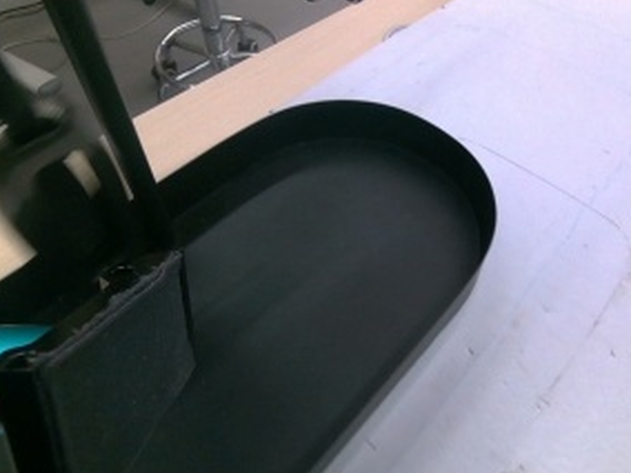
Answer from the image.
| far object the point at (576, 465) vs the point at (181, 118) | The point at (181, 118). |
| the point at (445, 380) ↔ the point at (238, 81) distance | 11.2 in. |
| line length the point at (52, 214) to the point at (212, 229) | 3.1 in. |
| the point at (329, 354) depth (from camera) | 9.0 in. |
